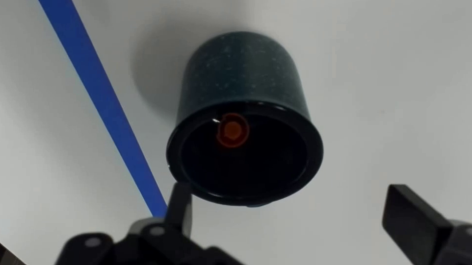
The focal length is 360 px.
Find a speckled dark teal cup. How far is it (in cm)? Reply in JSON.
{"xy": [241, 84], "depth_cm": 22.2}
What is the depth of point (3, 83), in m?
0.312
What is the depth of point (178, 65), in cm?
29.5
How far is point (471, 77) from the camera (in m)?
0.298
